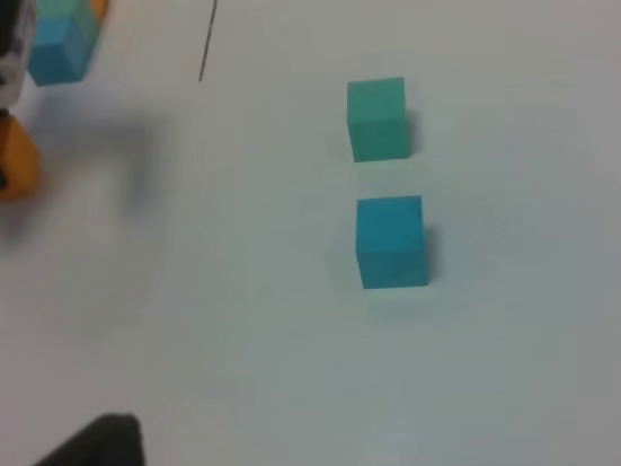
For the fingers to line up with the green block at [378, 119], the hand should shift 1.7 centimeters to the right.
